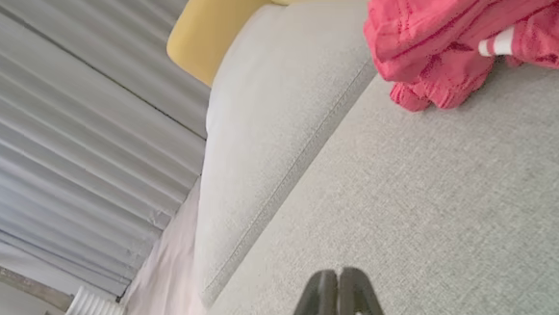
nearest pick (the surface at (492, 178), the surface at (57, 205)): the surface at (492, 178)
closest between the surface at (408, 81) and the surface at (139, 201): the surface at (408, 81)
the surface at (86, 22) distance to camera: 3.78 meters
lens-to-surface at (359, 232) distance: 0.28 meters
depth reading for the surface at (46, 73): 3.83 meters
